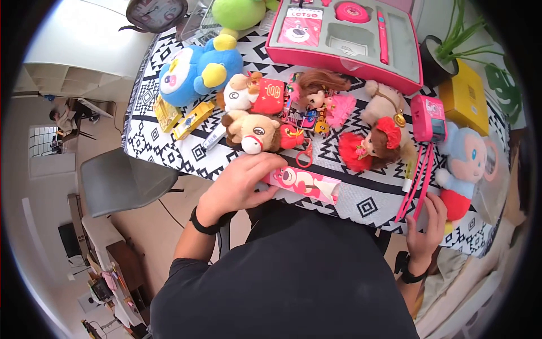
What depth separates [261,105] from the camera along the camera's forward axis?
31.6 cm

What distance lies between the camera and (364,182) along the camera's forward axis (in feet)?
1.024

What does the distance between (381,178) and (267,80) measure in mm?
303

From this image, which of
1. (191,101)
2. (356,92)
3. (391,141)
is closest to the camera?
(391,141)

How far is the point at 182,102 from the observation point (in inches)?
13.73

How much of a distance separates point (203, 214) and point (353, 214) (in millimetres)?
304

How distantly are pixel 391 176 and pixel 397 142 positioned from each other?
0.112 metres

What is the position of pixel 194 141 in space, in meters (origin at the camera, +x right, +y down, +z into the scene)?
(-0.184, -0.075, 0.413)

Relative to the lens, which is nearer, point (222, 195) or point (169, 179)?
point (222, 195)

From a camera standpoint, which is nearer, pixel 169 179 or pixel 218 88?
pixel 218 88

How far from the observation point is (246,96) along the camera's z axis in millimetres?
305

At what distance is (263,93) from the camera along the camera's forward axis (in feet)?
1.001

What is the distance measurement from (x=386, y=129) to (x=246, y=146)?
234 millimetres

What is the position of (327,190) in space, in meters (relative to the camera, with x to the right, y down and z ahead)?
(0.099, 0.032, 0.273)

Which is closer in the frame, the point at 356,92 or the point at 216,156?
the point at 356,92

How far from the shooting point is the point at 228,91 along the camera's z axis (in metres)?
0.309

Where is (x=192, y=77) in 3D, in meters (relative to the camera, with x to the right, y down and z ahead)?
(-0.160, -0.201, 0.311)

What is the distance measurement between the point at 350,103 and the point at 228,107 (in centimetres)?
22.7

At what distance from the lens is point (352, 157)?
29.2 cm

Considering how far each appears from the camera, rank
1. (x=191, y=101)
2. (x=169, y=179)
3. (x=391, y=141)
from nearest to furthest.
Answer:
(x=391, y=141) → (x=191, y=101) → (x=169, y=179)

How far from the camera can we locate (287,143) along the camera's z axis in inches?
12.16

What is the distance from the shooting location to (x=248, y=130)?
295 millimetres

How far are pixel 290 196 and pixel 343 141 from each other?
0.155 meters
